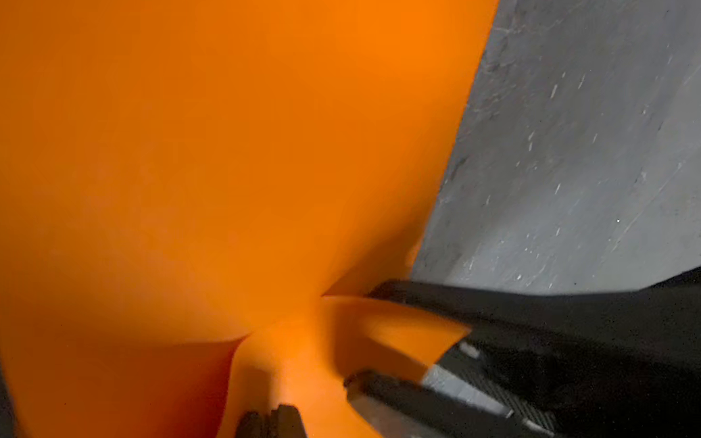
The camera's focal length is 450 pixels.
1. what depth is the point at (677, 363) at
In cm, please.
9.9 centimetres.
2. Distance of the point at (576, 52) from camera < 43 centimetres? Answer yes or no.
Yes.
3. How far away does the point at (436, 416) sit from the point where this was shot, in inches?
3.7 inches.
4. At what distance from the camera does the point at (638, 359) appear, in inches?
3.9 inches.
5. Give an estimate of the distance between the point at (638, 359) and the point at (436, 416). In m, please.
0.040 metres.
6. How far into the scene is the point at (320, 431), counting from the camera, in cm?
11.1 centimetres.
